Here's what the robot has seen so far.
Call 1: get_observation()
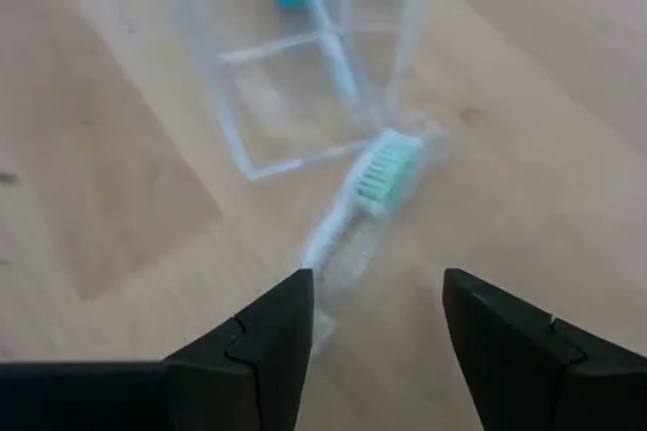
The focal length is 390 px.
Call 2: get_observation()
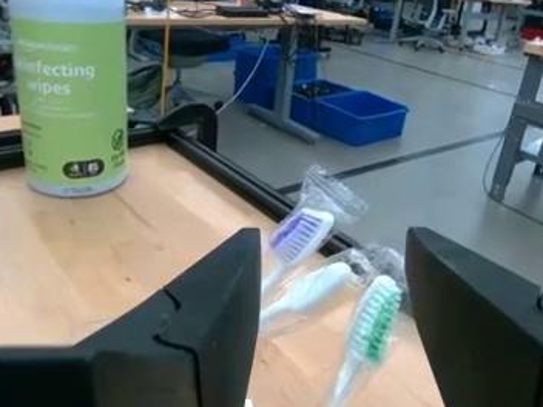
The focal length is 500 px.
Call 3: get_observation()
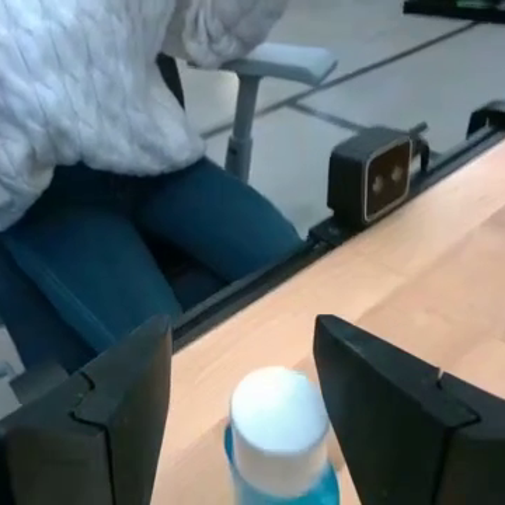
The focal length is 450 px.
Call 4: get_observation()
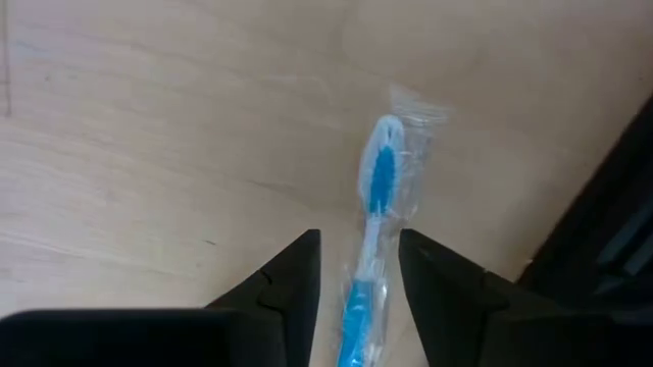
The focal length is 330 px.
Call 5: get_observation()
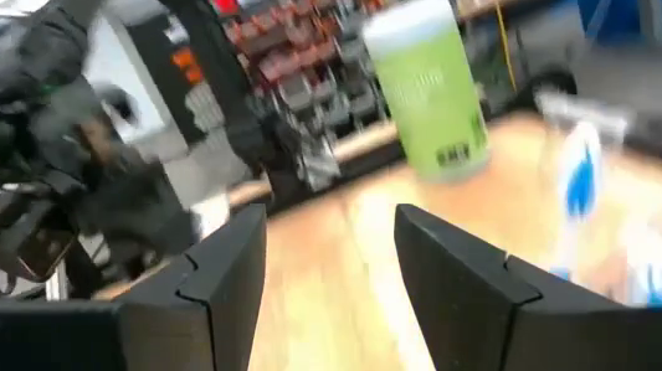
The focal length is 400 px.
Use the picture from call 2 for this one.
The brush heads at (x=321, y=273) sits ten centimetres from the gripper's fingertips.
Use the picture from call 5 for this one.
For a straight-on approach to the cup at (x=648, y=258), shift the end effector twenty-six centimetres to the right and thirteen centimetres down.
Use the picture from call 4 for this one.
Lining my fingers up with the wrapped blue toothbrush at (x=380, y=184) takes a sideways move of one centimetre to the right.
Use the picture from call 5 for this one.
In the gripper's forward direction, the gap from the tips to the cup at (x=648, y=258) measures sixteen centimetres.
